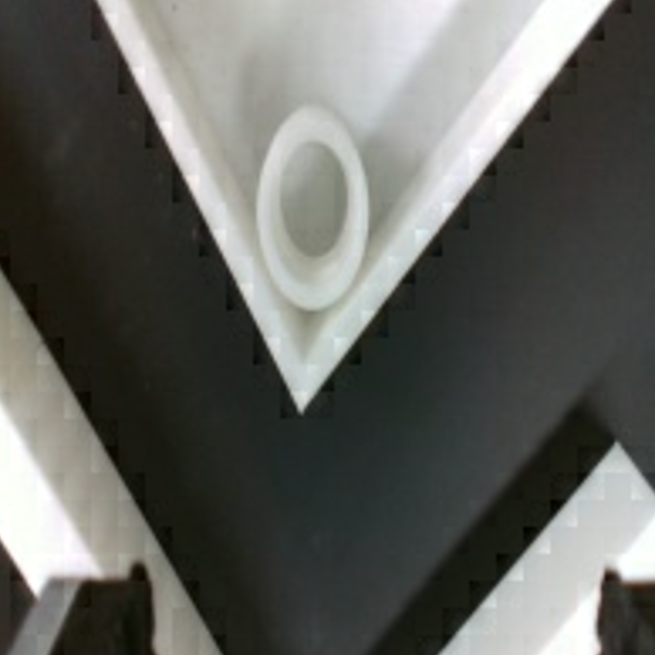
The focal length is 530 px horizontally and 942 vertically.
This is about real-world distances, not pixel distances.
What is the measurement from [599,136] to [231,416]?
139mm

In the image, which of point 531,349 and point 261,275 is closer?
point 261,275

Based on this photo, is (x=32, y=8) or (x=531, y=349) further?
(x=531, y=349)

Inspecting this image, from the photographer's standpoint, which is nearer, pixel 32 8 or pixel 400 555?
pixel 32 8

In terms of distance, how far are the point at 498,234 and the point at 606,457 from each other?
2.51 inches

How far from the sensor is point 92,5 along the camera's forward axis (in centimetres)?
17.0

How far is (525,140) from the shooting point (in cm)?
18.0

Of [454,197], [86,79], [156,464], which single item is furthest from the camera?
[156,464]

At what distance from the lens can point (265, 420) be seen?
0.638ft

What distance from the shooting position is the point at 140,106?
175 millimetres

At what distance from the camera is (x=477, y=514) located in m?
0.203

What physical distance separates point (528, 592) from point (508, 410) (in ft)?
0.122

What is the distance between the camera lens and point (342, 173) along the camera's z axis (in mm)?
179

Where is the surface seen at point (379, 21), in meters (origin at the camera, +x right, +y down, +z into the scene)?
(0.017, -0.055, 0.172)

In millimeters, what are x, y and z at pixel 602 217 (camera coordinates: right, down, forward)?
(96, -22, 185)

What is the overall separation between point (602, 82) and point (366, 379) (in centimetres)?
9.8

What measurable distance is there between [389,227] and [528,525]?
0.090 meters

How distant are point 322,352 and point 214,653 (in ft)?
0.278

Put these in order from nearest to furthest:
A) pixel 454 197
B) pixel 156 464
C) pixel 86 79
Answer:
pixel 454 197
pixel 86 79
pixel 156 464

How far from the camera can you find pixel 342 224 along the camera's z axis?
0.182 meters

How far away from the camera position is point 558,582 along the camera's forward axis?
18.4cm

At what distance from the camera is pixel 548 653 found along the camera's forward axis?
0.178 m

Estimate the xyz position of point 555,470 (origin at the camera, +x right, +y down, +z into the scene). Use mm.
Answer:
(86, 31, 200)
